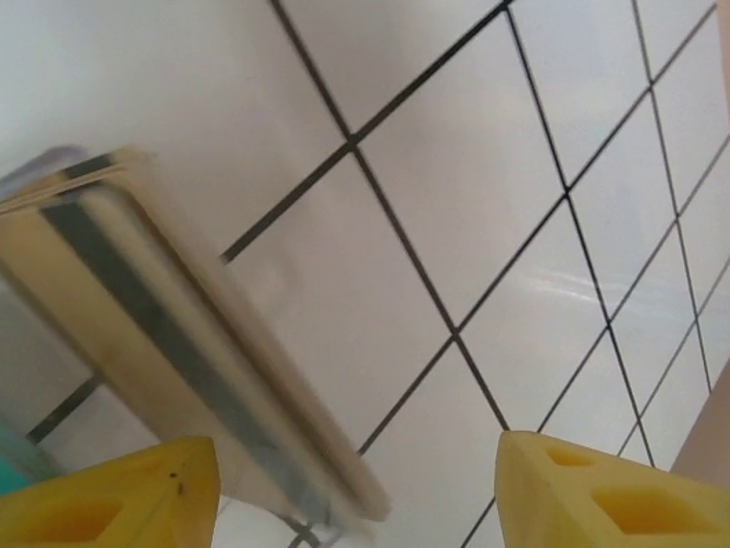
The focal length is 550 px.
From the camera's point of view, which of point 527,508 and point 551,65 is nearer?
point 527,508

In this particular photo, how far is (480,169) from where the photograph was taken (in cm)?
23.2

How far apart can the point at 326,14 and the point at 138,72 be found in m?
0.065

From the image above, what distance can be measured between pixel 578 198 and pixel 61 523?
27.4 centimetres

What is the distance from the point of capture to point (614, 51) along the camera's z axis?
28.6cm

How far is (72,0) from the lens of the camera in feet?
0.412

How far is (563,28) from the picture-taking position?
0.831 ft

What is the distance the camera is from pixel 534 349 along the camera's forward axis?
0.284m

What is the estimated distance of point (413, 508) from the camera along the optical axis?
0.797ft

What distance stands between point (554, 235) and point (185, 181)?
0.633 feet

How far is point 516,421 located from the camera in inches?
11.25

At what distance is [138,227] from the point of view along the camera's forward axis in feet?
0.244

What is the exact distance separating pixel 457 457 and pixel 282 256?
5.56 inches

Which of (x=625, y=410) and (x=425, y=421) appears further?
(x=625, y=410)

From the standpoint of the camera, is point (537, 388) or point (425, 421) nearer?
point (425, 421)

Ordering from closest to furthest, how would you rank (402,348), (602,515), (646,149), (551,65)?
(602,515)
(402,348)
(551,65)
(646,149)

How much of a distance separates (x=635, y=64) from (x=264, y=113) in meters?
0.237

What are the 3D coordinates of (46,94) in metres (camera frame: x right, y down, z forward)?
(-0.076, -0.043, 0.126)

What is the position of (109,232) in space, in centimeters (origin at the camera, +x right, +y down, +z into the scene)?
(-3.7, -0.6, 7.7)

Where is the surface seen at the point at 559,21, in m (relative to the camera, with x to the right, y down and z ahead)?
(0.090, -0.117, 0.251)

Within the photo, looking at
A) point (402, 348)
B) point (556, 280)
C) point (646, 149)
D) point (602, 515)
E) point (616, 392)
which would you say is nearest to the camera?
point (602, 515)

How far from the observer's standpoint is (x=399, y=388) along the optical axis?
22.3 centimetres
